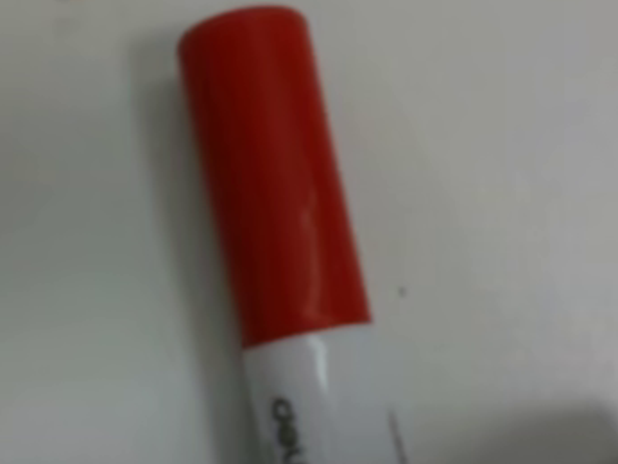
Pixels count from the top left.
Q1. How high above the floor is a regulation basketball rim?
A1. 10 feet (about 3.05 metres)

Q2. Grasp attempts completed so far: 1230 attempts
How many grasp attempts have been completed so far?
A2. 1230 attempts

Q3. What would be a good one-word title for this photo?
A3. Marker

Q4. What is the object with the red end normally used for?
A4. Writing or drawing

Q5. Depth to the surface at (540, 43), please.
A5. 14.3 cm

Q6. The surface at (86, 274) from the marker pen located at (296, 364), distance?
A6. 2.9 cm

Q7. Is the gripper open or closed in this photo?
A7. Can't tell, no gripper clearly visible

